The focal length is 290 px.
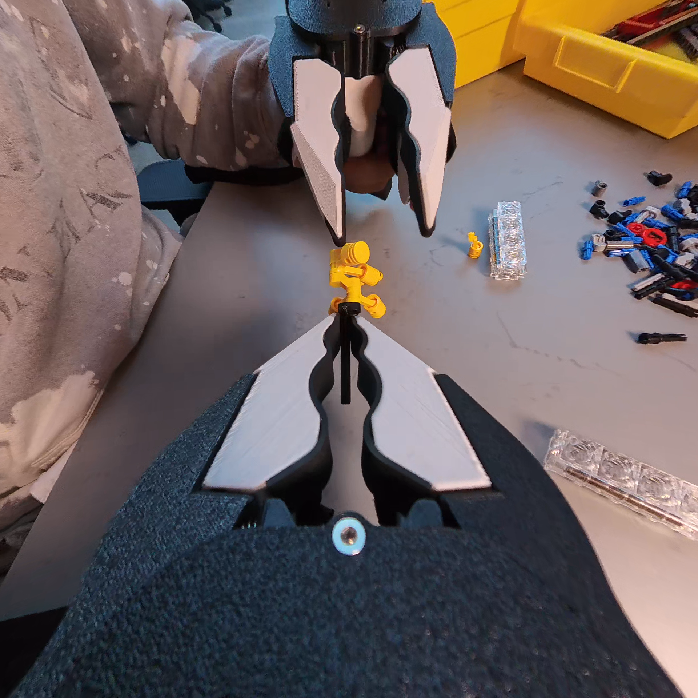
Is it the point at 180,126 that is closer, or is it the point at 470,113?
the point at 180,126

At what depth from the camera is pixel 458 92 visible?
360 millimetres

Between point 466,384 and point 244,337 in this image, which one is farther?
point 244,337

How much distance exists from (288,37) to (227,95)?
172mm

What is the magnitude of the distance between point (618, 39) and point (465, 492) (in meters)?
0.56

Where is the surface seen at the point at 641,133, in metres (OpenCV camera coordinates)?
(0.277, -0.205, 0.278)

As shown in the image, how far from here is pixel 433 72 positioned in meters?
0.15

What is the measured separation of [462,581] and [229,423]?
62mm

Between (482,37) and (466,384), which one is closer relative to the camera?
(466,384)

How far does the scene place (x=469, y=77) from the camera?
1.172 feet

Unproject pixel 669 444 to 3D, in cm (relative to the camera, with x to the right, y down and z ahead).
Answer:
(17.7, 5.3, 16.2)

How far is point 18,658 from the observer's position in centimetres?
14.6

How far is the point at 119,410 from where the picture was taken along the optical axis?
225 mm

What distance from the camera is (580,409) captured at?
0.18m

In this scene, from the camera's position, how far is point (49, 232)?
7.57 inches

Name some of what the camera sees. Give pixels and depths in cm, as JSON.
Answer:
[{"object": "black axle", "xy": [345, 358], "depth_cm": 14.5}, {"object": "yellow piston assembly", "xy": [353, 279], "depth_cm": 14.6}, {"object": "single yellow piston", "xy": [474, 247], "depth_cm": 23.4}, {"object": "grey table", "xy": [491, 358], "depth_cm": 20.0}]

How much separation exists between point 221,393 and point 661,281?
31.8 centimetres

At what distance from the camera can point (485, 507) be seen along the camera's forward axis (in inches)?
2.37
